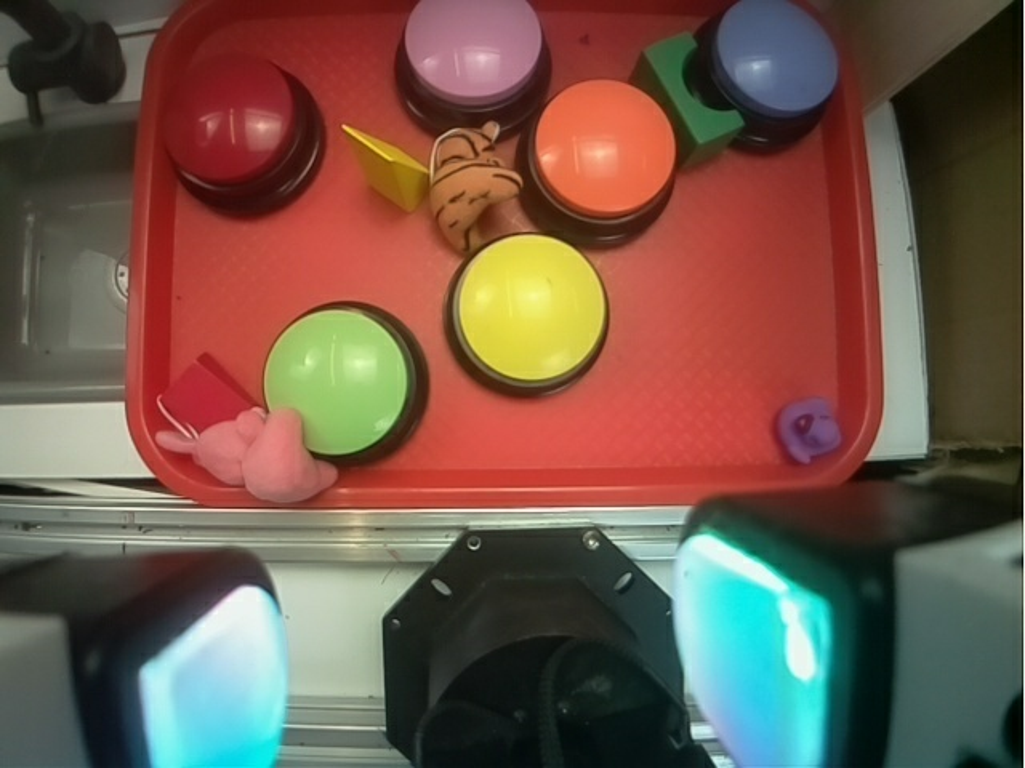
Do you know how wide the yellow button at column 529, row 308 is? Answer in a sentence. The breadth of the yellow button at column 529, row 308 is about 8.1 cm.
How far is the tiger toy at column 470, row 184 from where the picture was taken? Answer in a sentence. The tiger toy at column 470, row 184 has a depth from the camera of 24.5 cm.
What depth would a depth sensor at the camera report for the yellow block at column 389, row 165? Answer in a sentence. The distance between the camera and the yellow block at column 389, row 165 comes out to 23.6 cm.
